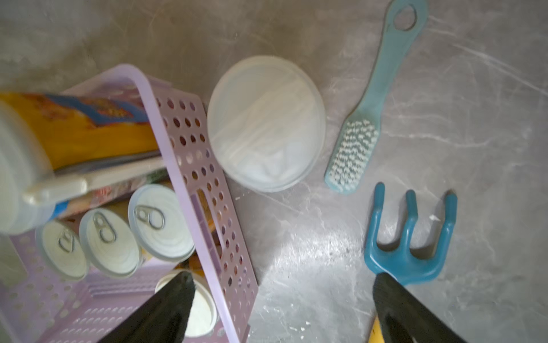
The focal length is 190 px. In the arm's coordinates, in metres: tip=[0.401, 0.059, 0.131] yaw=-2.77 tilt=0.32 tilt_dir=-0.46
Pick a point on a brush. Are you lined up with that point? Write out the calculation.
Brush: at (353, 154)
Where the gripper would land: (305, 194)
Offset right in the picture ≈ 0.046 m
Offset up in the picture ≈ 0.046 m
Picture right, in the arm's axes = (cos(yaw), sin(yaw)) = (cos(-2.77), sin(-2.77)) = (-0.932, -0.363)
Picture up, in the arm's axes = (-sin(yaw), cos(yaw)) = (0.363, -0.932)
Move = offset right × picture right + offset up × picture up = 0.046 × (-0.932, -0.363) + 0.046 × (0.363, -0.932) = (-0.026, -0.060) m
Target = tip + move = (0.401, 0.059) + (-0.026, -0.060) = (0.375, -0.001) m
Distance to move = √((-0.026)² + (-0.060)²) = 0.065 m
Lined up (within 0.02 m)? 0.065 ≥ 0.02, so no
